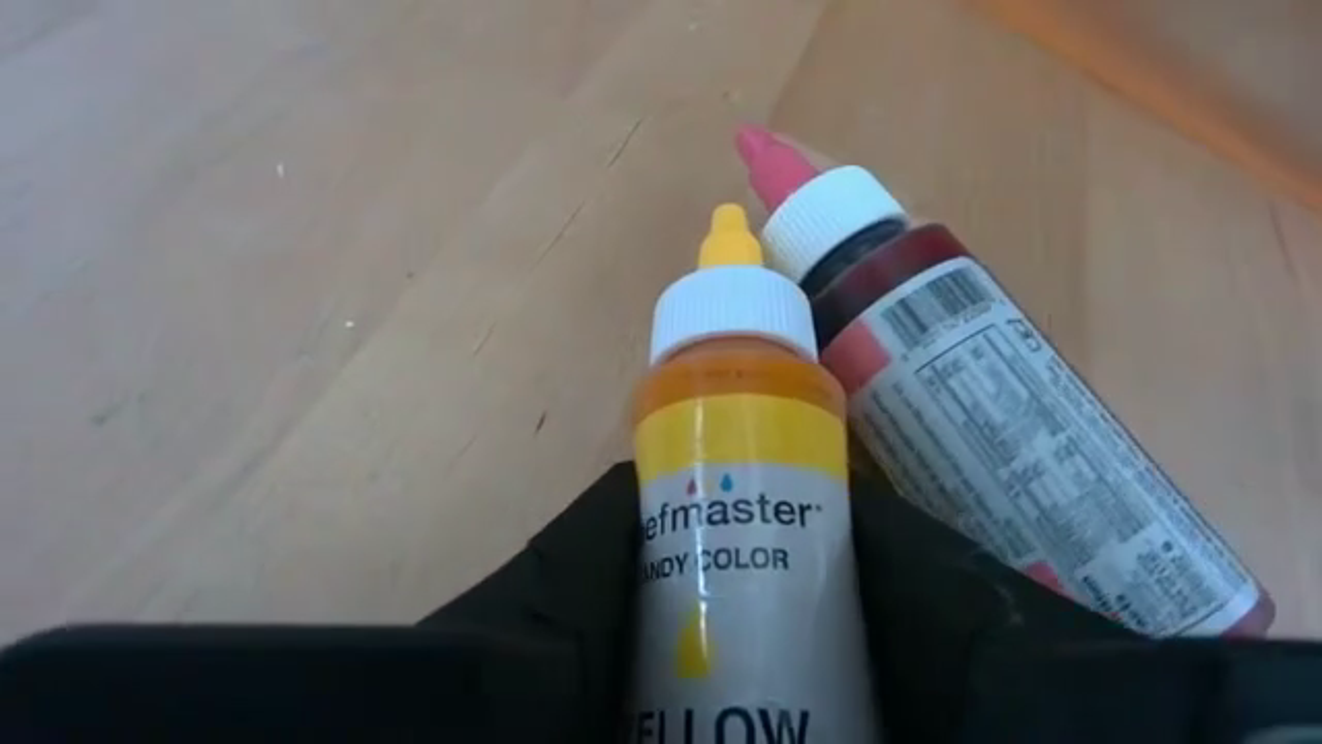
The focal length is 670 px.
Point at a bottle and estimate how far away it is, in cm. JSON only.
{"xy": [750, 662], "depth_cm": 7.4}
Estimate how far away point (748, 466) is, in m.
0.083
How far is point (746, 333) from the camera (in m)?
0.095
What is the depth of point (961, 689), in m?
0.062
